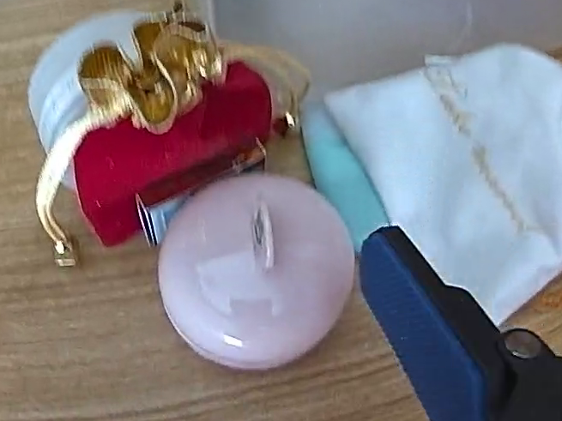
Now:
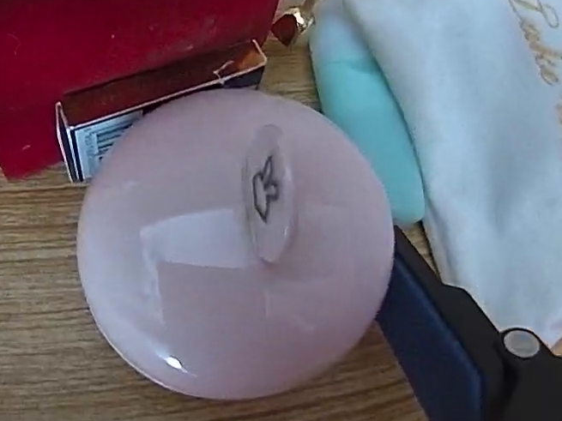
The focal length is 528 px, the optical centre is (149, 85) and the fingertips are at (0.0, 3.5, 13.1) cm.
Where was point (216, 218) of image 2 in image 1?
[239, 257]
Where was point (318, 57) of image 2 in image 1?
[308, 140]
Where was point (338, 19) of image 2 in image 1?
[319, 112]
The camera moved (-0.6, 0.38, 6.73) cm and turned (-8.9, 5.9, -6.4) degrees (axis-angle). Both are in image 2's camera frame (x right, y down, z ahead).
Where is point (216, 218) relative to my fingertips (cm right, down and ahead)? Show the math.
Match in image 1: (239, 257)
Lens distortion: small
Corrected for the turn = (239, 257) rotated by (8.9, -5.9, 6.4) degrees = (167, 174)
Parallax in x = 167 - 216 = -49 px
Pixels from centre = 167 - 149 = 18 px
Depth = (focal length * move right - pixels from centre * move ahead) / parallax = (528 * (-0.6) - 18 * 6.73) / (-49) = (-316.8 - 121.14) / (-49) = -437.94 / (-49) = 8.9 cm
Right of the camera = (x - centre x) * depth / focal length = (216 - 149) * 8.9 / 528 = 1.1 cm
Down from the camera = (y - centre y) * depth / focal length = (218 - 85) * 8.9 / 528 = 2.2 cm
From the fingertips = (right, down, depth) - fingertips = (1.1, 2.2, 8.9) - (0.0, 3.5, 13.1) = (1.1, -1.3, -4.2) cm
Between the fingers? no
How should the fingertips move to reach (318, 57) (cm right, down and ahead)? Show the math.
Match in image 1: (308, 140)
Lens distortion: small
Corrected for the turn = (308, 140) rotated by (8.9, -5.9, 6.4) degrees = (247, 71)
Parallax in x = 247 - 318 = -71 px
Pixels from centre = 247 - 149 = 98 px
Depth = (focal length * move right - pixels from centre * move ahead) / parallax = (528 * (-0.6) - 98 * 6.73) / (-71) = (-316.8 - 659.54) / (-71) = -976.34 / (-71) = 13.8 cm
Right of the camera: about 4.6 cm
Down from the camera: about -0.7 cm
From the fingertips = (right, down, depth) - fingertips = (4.6, -0.7, 13.8) - (0.0, 3.5, 13.1) = (4.6, -4.2, 0.7) cm
Between the fingers? no
